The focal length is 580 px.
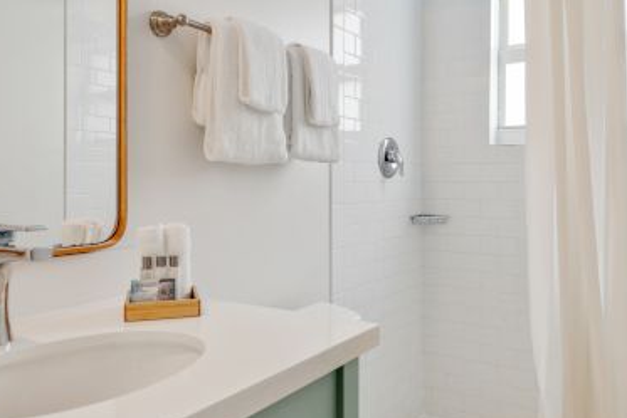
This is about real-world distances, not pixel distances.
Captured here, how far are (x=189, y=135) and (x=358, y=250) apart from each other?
0.96 meters

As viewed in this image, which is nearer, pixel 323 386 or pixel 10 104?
pixel 323 386

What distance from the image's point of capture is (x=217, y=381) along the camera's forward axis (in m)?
0.74

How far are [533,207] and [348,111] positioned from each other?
796mm

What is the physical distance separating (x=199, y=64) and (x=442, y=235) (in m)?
1.59

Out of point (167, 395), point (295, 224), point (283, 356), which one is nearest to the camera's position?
point (167, 395)

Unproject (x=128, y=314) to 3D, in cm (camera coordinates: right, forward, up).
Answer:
(-33, 106, -19)

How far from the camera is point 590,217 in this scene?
1.59 meters

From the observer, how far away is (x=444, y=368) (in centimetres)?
270

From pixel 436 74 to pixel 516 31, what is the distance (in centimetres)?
42

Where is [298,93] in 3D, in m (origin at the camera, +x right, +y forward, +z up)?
(-0.04, 1.66, 0.34)

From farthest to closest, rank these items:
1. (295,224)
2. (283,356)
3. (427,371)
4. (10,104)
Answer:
(427,371) > (295,224) > (10,104) > (283,356)

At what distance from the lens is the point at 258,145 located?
1482mm

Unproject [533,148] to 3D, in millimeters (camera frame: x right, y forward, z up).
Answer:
(667, 1695, 183)

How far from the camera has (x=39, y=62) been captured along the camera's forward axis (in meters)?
1.13

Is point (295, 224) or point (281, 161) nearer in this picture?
point (281, 161)

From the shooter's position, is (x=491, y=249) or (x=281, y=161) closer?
(x=281, y=161)

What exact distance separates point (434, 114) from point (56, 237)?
190 centimetres

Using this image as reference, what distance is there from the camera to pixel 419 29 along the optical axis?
2655 mm

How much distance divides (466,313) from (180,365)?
6.24 feet

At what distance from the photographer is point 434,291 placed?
2706 millimetres

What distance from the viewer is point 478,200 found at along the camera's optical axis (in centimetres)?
256

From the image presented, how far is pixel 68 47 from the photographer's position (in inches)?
46.3
